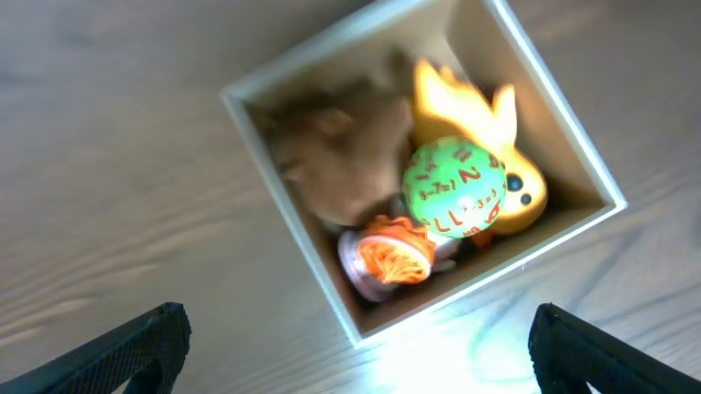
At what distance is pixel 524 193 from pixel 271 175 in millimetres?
173

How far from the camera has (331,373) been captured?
1.054ft

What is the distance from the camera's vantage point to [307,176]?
260 millimetres

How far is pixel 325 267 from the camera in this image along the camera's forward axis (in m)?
0.23

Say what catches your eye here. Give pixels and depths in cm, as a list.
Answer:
- orange ruffled toy [393, 254]: 22.8 cm
- brown plush toy [341, 154]: 25.1 cm

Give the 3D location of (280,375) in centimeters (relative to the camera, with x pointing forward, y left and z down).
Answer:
(32.5, 6.6, 16.4)

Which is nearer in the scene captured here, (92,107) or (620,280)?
(620,280)

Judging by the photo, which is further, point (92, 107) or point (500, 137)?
point (92, 107)

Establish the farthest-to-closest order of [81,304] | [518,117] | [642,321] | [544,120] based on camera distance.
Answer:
[81,304]
[642,321]
[518,117]
[544,120]

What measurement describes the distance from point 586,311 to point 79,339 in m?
0.47

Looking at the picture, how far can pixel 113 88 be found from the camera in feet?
1.15

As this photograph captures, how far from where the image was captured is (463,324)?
0.31 metres

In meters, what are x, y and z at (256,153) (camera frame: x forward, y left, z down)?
(0.234, 0.064, -0.029)

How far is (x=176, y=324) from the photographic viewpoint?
0.306ft

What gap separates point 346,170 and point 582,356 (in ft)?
0.64

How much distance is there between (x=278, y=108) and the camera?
0.934ft

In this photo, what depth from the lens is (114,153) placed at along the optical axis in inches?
13.65

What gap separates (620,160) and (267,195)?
31.8cm
